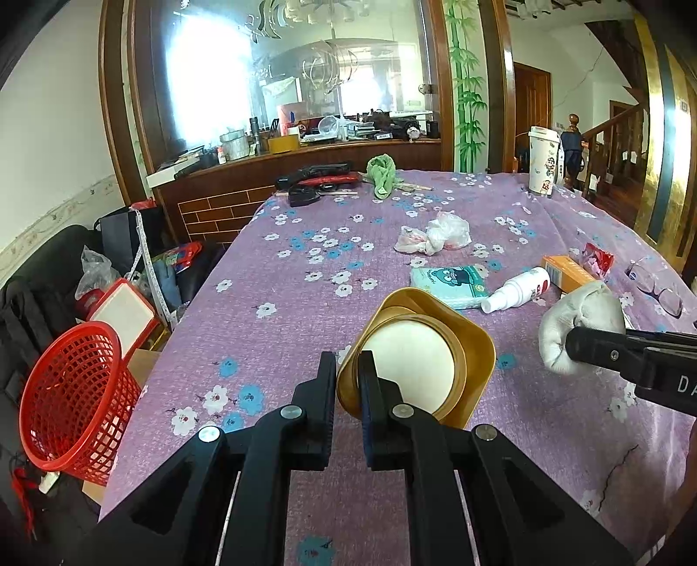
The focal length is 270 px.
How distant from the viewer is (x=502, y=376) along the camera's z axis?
0.597 feet

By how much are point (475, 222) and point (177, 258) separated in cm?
99.4

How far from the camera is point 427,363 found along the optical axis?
0.123 metres

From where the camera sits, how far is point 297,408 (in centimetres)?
8.0

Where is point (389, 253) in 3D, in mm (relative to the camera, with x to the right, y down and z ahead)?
(55, -48, 343)

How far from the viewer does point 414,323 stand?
0.129m

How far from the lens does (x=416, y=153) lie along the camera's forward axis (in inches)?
31.19

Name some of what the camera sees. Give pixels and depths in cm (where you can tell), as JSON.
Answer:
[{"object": "gold cup", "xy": [435, 340], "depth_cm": 12.5}, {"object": "red basket", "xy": [79, 400]}, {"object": "purple tablecloth", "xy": [305, 278], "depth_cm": 32.1}]

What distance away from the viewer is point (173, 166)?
81.6 cm

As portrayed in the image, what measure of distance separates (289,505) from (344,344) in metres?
0.143

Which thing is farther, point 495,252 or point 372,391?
point 495,252

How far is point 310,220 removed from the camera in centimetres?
46.6

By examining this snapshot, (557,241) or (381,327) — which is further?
(557,241)

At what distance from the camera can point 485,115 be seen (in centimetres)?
79.7

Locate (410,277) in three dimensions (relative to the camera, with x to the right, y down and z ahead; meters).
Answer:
(0.073, -0.015, 0.304)

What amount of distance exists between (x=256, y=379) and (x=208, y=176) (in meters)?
0.947

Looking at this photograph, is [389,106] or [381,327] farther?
[389,106]
